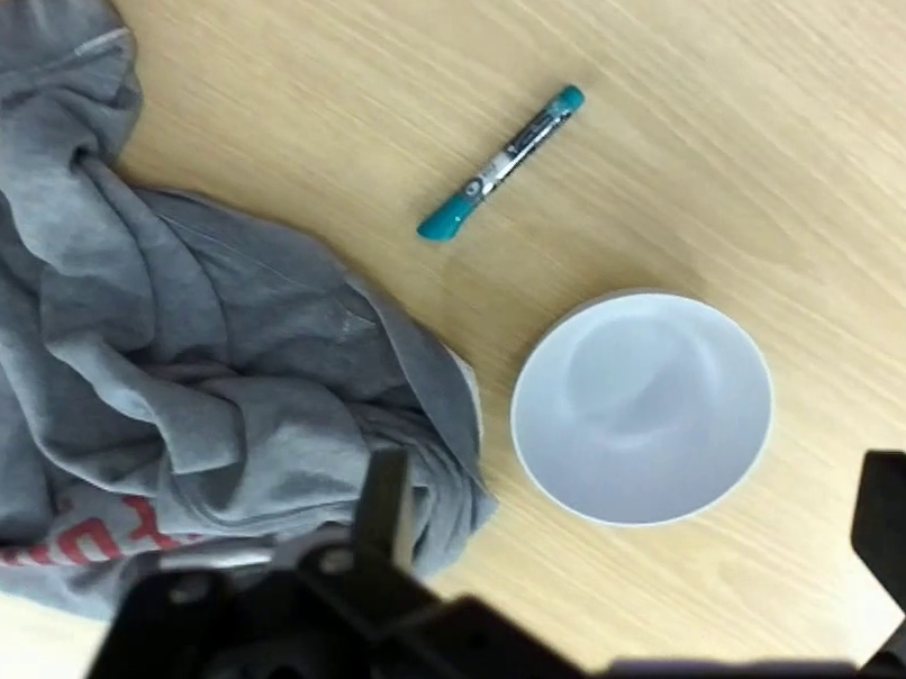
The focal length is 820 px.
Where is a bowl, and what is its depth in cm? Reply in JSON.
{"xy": [643, 407], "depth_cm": 58.9}
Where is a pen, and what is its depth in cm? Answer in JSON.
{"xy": [501, 162], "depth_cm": 51.9}
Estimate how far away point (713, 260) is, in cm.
56.2
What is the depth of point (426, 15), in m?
0.501
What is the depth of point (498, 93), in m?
0.519
